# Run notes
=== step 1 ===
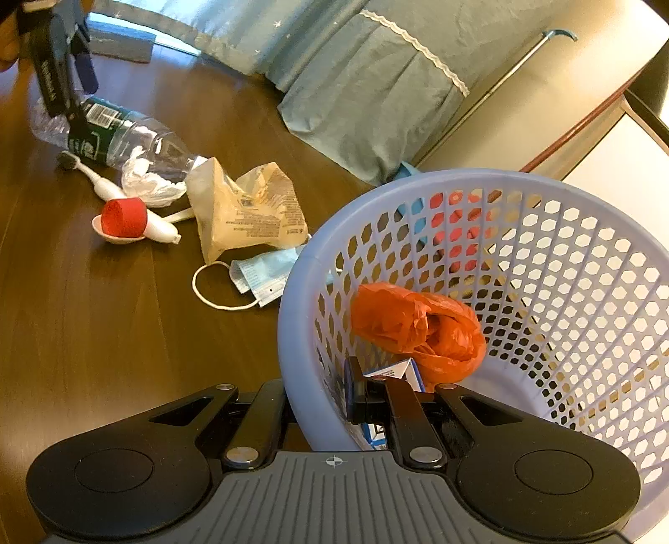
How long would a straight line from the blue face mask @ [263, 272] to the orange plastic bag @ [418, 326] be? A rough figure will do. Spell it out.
Sixteen centimetres.
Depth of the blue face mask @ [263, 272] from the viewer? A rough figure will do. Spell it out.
Twenty-eight centimetres.
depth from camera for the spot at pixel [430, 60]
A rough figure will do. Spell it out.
Fifty-six centimetres.
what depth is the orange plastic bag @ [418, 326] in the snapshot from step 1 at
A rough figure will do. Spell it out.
Sixteen centimetres.
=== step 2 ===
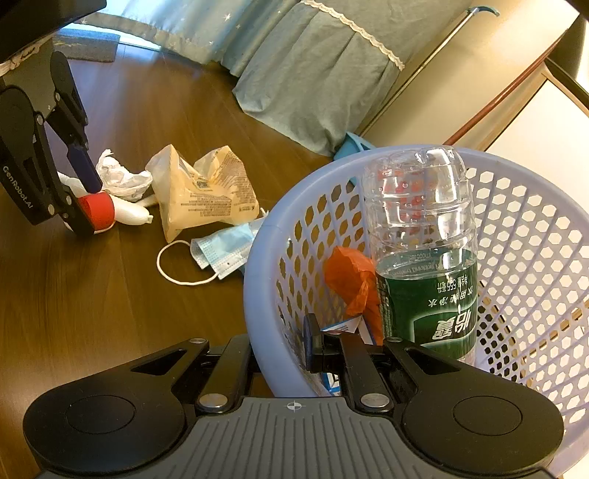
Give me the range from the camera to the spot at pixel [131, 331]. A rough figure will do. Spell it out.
Eighteen centimetres.
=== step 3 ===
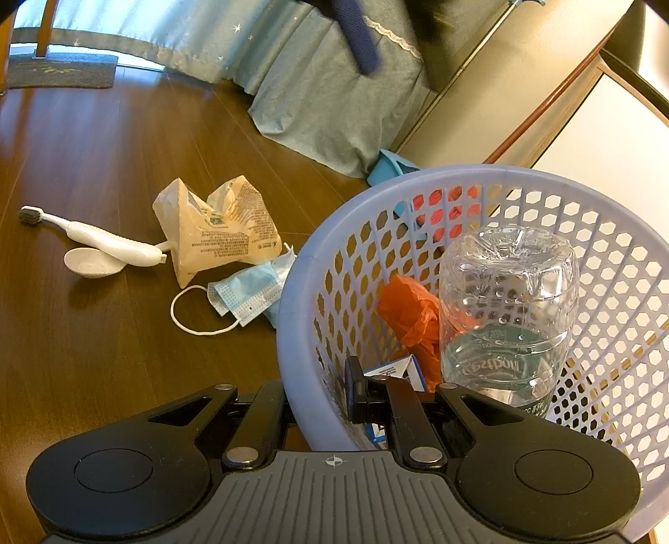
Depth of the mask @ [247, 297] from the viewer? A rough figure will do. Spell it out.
Twenty-seven centimetres.
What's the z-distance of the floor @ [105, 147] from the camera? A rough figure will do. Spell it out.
Thirty-two centimetres.
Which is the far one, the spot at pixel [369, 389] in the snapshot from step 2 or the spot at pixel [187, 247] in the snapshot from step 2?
The spot at pixel [187, 247] in the snapshot from step 2.
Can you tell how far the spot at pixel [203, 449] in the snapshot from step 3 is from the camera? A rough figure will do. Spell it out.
Six centimetres.
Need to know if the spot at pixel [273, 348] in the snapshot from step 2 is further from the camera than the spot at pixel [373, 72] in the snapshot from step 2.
No.
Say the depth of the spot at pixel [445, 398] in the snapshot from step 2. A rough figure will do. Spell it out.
Five centimetres.
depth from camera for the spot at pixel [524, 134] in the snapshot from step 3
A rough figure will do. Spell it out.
Sixty-four centimetres.
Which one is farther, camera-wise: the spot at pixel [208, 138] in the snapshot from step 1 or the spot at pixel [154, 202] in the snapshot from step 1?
The spot at pixel [208, 138] in the snapshot from step 1.
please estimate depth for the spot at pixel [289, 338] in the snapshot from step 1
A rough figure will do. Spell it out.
Ten centimetres.
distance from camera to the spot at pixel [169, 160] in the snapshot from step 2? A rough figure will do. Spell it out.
Twenty-four centimetres.
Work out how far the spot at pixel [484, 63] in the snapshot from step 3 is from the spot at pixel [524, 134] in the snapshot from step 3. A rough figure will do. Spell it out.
Twenty-eight centimetres.
